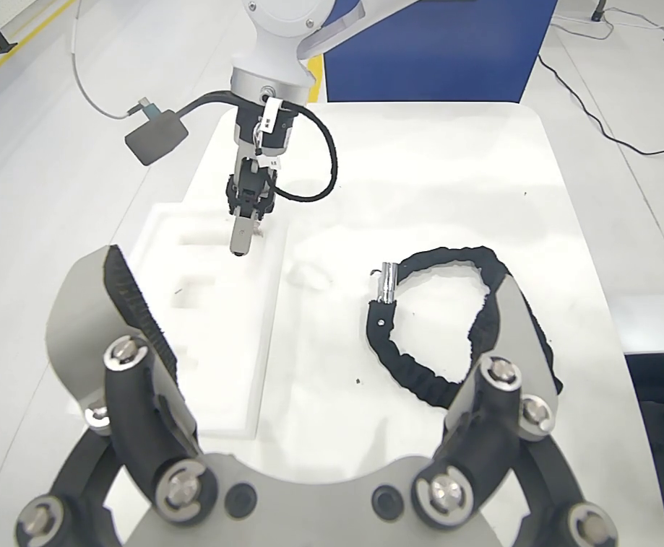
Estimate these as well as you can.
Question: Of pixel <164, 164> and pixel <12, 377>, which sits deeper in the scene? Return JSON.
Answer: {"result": "pixel <164, 164>"}

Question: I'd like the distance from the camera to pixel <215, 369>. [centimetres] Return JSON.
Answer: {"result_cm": 37.4}

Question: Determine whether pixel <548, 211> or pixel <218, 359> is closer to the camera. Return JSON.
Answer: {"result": "pixel <218, 359>"}

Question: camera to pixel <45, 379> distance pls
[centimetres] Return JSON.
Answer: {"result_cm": 107.4}

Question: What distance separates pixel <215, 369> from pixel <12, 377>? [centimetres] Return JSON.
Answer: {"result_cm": 121.4}

